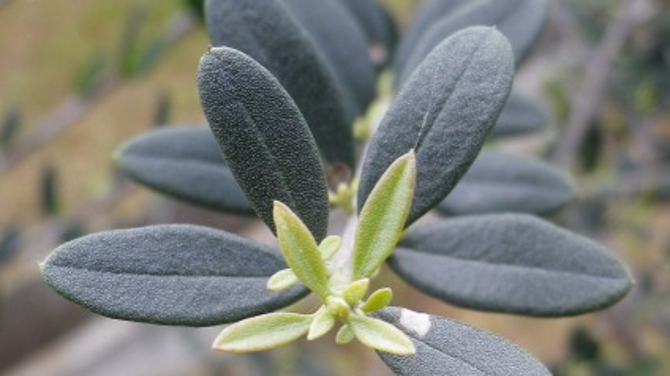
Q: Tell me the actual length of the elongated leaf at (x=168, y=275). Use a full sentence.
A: End to end, the elongated leaf at (x=168, y=275) spans about 3.9 cm.
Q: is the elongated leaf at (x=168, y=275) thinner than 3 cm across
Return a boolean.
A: True
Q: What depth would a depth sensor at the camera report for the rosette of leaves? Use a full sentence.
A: The picture puts the rosette of leaves at a depth of 21.5 cm.
